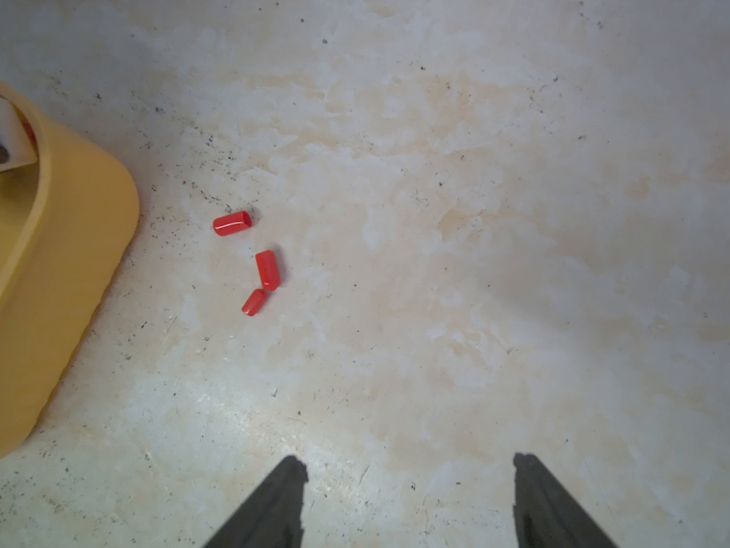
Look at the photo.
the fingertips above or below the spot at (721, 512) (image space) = above
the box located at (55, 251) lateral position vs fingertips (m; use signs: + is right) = -0.196
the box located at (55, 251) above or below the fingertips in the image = above
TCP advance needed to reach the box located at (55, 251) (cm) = 9.9
